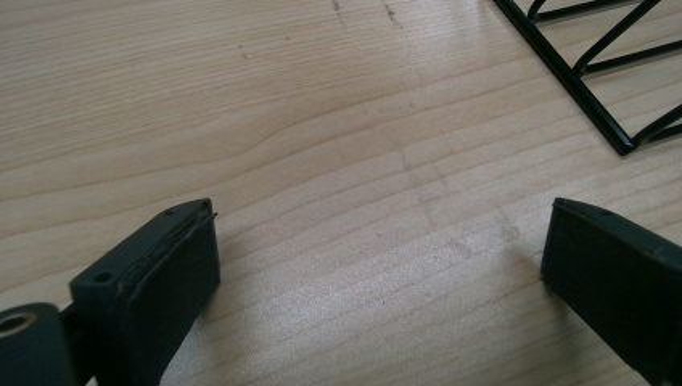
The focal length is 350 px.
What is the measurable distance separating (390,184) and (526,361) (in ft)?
0.202

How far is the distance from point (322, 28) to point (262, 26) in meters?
0.025

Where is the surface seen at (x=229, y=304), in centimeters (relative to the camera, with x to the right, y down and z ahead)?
(-3.2, 3.2, 9.9)

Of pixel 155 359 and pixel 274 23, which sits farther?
pixel 274 23

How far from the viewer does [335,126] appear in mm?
124

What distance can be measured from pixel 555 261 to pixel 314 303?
6.3cm

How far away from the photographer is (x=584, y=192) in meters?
0.111

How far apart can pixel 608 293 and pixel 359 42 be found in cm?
11.9

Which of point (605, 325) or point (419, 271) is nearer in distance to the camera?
point (605, 325)

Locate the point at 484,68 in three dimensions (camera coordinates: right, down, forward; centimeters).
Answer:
(5.6, -4.8, 13.4)

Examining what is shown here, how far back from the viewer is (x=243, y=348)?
0.094 metres

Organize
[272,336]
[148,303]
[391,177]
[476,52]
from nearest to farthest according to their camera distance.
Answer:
[148,303] < [272,336] < [391,177] < [476,52]

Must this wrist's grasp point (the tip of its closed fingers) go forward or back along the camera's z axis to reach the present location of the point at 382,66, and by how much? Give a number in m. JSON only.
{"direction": "forward", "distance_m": 0.023}

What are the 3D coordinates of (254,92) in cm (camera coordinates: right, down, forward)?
(-3.3, -3.8, 13.2)

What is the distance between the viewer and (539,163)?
0.116 metres

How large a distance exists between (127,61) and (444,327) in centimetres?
15.3

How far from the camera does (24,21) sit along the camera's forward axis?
5.98 inches

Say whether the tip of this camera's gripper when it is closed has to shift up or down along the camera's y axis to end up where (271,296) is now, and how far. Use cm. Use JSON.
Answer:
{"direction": "down", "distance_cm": 2.2}

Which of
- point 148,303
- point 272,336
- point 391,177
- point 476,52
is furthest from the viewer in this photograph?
point 476,52

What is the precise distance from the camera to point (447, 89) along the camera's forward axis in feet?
0.428

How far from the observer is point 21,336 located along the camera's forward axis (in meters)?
0.049

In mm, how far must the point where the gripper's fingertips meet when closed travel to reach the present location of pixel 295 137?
39

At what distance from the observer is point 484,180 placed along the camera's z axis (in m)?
0.113

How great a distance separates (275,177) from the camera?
0.381ft

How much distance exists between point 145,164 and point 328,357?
0.088 metres

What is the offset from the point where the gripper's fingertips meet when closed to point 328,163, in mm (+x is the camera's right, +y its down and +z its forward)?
(-14, -18, 4)
